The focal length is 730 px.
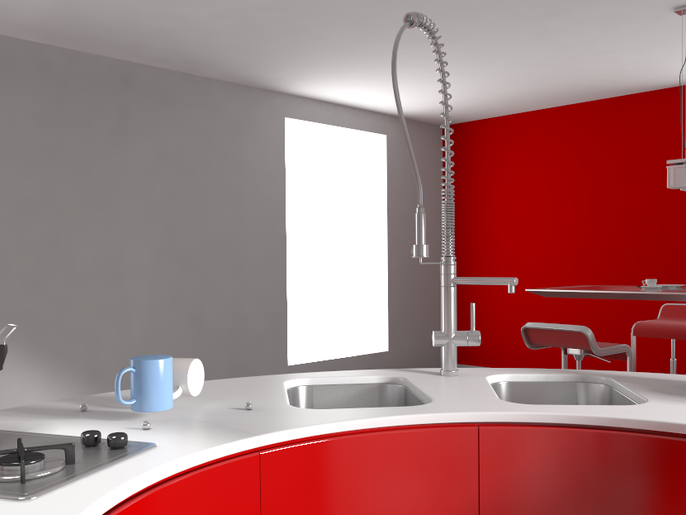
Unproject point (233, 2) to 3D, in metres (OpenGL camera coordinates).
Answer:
(-0.60, 1.39, -4.04)

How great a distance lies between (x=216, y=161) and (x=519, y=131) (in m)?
3.09

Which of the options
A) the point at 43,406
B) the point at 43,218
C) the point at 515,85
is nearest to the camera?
the point at 43,406

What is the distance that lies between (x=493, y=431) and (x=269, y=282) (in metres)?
4.72

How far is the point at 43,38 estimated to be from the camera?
4.66 meters

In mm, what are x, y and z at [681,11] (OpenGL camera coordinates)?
(1928, 1395, -4205)

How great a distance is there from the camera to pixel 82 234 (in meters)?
4.92

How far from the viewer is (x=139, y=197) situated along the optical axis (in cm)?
524

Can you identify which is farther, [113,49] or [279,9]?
[113,49]

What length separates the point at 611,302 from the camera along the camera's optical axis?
6.49m

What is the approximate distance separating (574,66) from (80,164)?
141 inches

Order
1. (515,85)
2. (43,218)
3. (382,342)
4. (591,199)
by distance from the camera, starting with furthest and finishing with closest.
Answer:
1. (382,342)
2. (591,199)
3. (515,85)
4. (43,218)

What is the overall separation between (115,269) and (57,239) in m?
0.46

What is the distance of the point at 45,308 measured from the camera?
15.5ft

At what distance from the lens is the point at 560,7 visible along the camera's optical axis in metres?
4.18

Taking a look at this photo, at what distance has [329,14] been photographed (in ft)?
14.0

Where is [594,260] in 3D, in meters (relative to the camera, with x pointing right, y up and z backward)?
(2.27, -0.03, -6.60)

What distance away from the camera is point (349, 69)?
5.46 meters

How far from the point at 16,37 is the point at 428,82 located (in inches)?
118

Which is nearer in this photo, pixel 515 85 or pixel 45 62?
pixel 45 62

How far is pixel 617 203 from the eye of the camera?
6.45 metres

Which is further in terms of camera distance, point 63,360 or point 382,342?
point 382,342

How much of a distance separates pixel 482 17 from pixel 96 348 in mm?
3280
